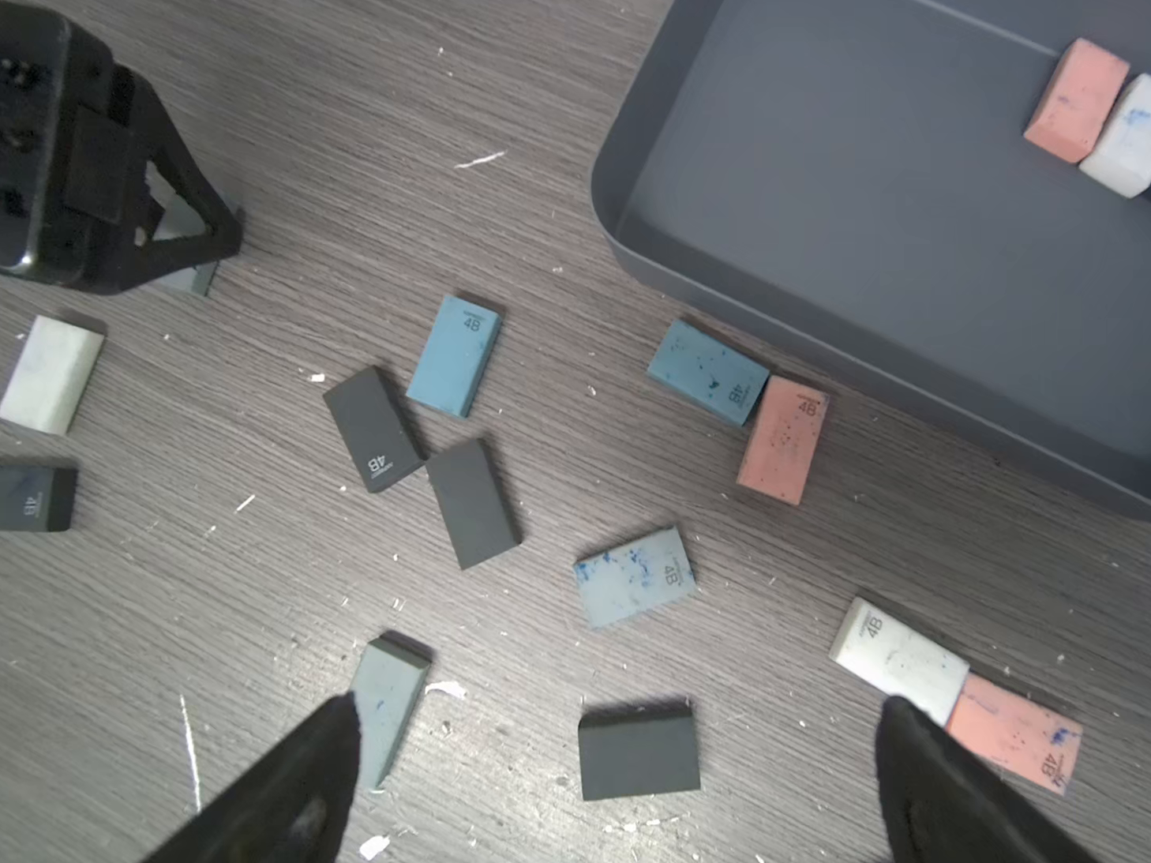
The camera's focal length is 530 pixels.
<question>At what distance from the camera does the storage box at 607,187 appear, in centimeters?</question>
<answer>Looks like 21.3 centimeters.</answer>
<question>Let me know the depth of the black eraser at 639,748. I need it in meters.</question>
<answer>Looks like 0.199 meters.</answer>
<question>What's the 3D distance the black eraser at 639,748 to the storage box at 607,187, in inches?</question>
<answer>The distance is about 8.0 inches.</answer>
